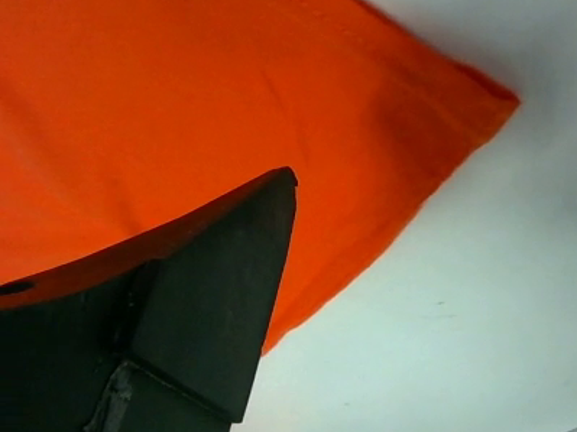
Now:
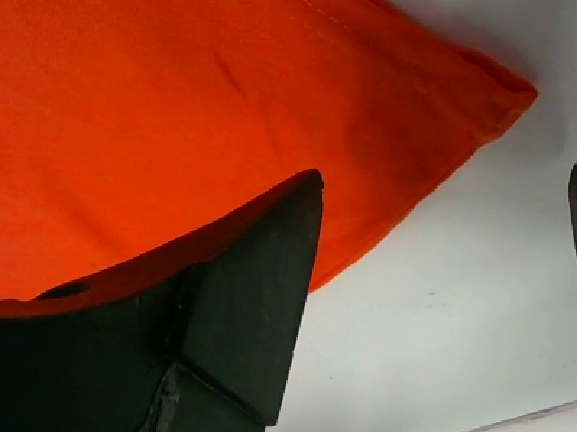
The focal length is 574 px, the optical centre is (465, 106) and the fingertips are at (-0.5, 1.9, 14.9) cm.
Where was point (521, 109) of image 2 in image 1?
[506, 114]
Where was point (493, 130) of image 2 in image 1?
[484, 133]
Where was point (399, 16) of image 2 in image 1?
[410, 37]
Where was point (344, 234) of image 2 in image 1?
[363, 234]
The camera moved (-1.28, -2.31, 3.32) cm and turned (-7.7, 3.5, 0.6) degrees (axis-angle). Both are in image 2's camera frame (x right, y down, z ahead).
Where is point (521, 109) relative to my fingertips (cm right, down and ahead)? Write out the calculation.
In image 1: (506, 114)
Lens distortion: small
With the camera's turn undone = (506, 114) rotated by (7.7, -3.5, -0.6) degrees = (471, 36)
Parallax in y = 36 - 109 = -73 px
Pixels from centre = 36 - 106 = -70 px
Depth = (focal length * move down - pixels from centre * move ahead) / parallax = (574 * (-2.31) - (-70) * 3.32) / (-73) = (-1325.94 - (-232.4)) / (-73) = -1093.54 / (-73) = 15.0 cm
Right of the camera = (x - centre x) * depth / focal length = (521 - 465) * 15.0 / 574 = 1.5 cm
Down from the camera = (y - centre y) * depth / focal length = (109 - 106) * 15.0 / 574 = 0.1 cm
Offset = (right, down, depth) - fingertips = (1.5, 0.1, 15.0) - (-0.5, 1.9, 14.9) = (2.0, -1.8, 0.1) cm
Between the fingers? no
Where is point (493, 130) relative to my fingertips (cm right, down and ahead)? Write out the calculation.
In image 1: (484, 133)
Lens distortion: small
With the camera's turn undone = (484, 133) rotated by (7.7, -3.5, -0.6) degrees = (449, 56)
Parallax in y = 56 - 130 = -74 px
Pixels from centre = 56 - 106 = -50 px
Depth = (focal length * move down - pixels from centre * move ahead) / parallax = (574 * (-2.31) - (-50) * 3.32) / (-74) = (-1325.94 - (-166)) / (-74) = -1159.94 / (-74) = 15.7 cm
Right of the camera = (x - centre x) * depth / focal length = (493 - 465) * 15.7 / 574 = 0.8 cm
Down from the camera = (y - centre y) * depth / focal length = (130 - 106) * 15.7 / 574 = 0.7 cm
Offset = (right, down, depth) - fingertips = (0.8, 0.7, 15.7) - (-0.5, 1.9, 14.9) = (1.3, -1.2, 0.8) cm
Between the fingers? maybe
